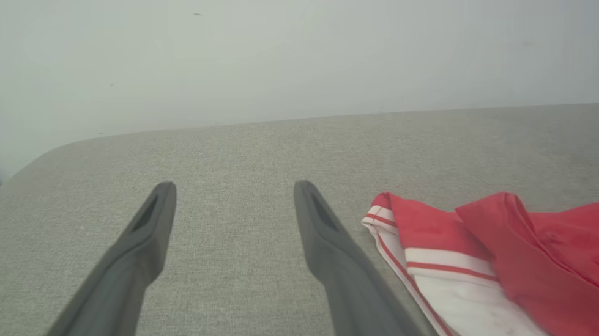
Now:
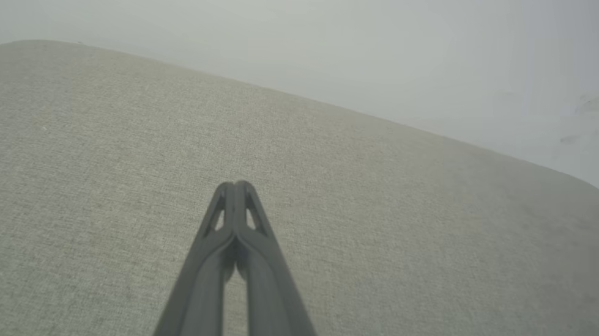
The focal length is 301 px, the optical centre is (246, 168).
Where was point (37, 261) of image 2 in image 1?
out of view
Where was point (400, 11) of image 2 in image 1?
[378, 7]
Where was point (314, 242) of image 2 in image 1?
hidden
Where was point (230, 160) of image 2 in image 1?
[251, 206]
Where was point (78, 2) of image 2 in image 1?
[90, 100]
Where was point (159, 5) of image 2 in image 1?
[157, 80]
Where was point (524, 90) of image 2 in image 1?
[536, 33]
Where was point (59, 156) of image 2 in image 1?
[99, 250]
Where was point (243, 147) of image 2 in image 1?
[261, 190]
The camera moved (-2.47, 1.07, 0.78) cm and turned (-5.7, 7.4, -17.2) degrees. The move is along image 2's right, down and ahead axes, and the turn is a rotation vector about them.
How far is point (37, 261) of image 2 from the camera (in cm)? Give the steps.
In image 1: out of view, so can't triangulate
Depth by eye ≈ 17.7 cm
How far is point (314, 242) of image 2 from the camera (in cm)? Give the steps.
In image 1: hidden, so can't triangulate
Depth by eye ≈ 23.6 cm
